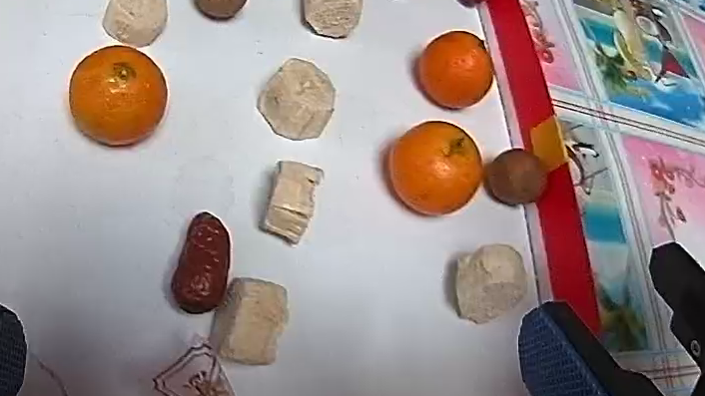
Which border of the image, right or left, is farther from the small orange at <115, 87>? right
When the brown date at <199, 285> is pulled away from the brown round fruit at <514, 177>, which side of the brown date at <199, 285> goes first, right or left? left
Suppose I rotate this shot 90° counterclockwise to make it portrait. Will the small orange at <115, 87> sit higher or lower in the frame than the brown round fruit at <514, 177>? lower
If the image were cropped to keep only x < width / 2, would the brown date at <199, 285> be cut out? no
